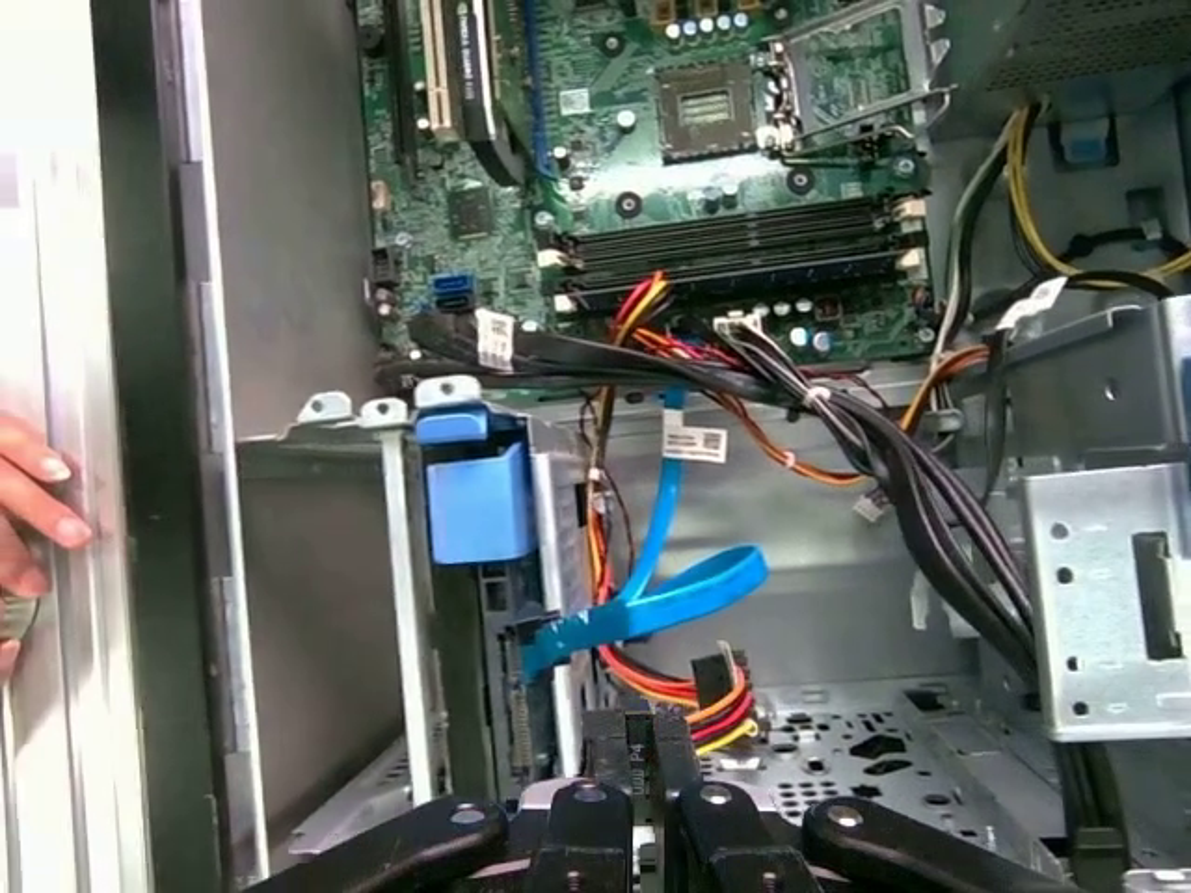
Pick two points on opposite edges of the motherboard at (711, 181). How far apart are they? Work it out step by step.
Physical size ≈ 24.5 cm
Edges: (371, 181), (927, 181)
Size in the image = 927 - 371 = 556 px
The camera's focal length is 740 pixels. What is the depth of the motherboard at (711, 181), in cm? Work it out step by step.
Depth = focal length * physical size / size in the image = 740 * 24.5 / 556 = 32.6 cm
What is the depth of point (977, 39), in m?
0.261
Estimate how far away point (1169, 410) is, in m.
0.167
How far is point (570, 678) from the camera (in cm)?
20.4
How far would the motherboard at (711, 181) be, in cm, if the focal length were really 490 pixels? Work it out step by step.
Depth = focal length * physical size / size in the image = 490 * 24.5 / 556 = 21.6 cm
